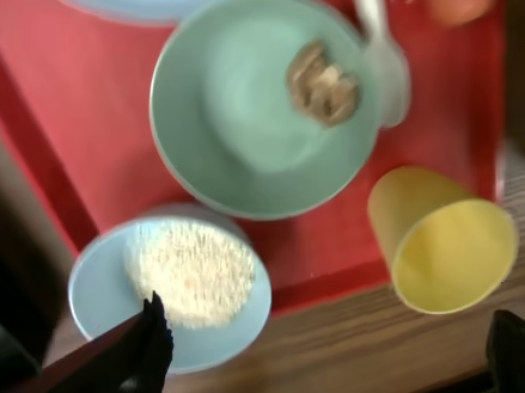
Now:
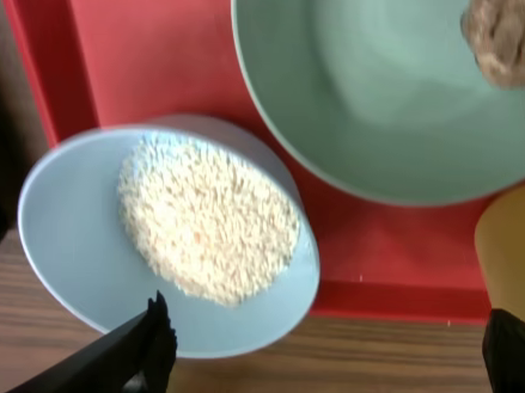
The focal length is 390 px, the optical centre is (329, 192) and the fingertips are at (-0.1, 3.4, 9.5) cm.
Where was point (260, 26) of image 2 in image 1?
[175, 144]
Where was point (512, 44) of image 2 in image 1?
[320, 105]
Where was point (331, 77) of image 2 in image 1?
[234, 154]
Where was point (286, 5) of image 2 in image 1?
[187, 125]
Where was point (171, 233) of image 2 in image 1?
[169, 288]
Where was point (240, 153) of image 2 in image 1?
[197, 219]
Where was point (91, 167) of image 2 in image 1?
[104, 261]
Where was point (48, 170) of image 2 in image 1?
[82, 268]
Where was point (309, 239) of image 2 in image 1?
[258, 260]
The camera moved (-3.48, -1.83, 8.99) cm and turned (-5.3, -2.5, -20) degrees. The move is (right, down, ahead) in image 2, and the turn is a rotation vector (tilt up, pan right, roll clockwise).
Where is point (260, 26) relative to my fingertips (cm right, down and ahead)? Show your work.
Same point in image 1: (175, 144)
Lens distortion: small
Without the rotation = (175, 144) rotated by (5.3, 2.5, 20) degrees = (223, 61)
Disparity in x = 223 - 260 = -37 px
Pixels from centre = 223 - 329 = -106 px
Depth = (focal length * move right - pixels from centre * move ahead) / disparity = (390 * (-3.48) - (-106) * 8.99) / (-37) = (-1357.2 - (-952.94)) / (-37) = -404.26 / (-37) = 10.9 cm
Right of the camera = (x - centre x) * depth / focal length = (260 - 329) * 10.9 / 390 = -1.9 cm
Down from the camera = (y - centre y) * depth / focal length = (26 - 192) * 10.9 / 390 = -4.6 cm
Offset = (right, down, depth) - fingertips = (-1.9, -4.6, 10.9) - (-0.1, 3.4, 9.5) = (-1.8, -8.0, 1.4) cm
Between the fingers? no
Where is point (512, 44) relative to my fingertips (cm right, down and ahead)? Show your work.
Same point in image 1: (320, 105)
Lens distortion: small
Without the rotation = (320, 105) rotated by (5.3, 2.5, 20) degrees = (374, 72)
Disparity in x = 374 - 512 = -138 px
Pixels from centre = 374 - 329 = 45 px
Depth = (focal length * move right - pixels from centre * move ahead) / disparity = (390 * (-3.48) - 45 * 8.99) / (-138) = (-1357.2 - 404.55) / (-138) = -1761.75 / (-138) = 12.8 cm
Right of the camera = (x - centre x) * depth / focal length = (512 - 329) * 12.8 / 390 = 6.0 cm
Down from the camera = (y - centre y) * depth / focal length = (44 - 192) * 12.8 / 390 = -4.9 cm
Offset = (right, down, depth) - fingertips = (6.0, -4.9, 12.8) - (-0.1, 3.4, 9.5) = (6.1, -8.3, 3.3) cm
Between the fingers? no
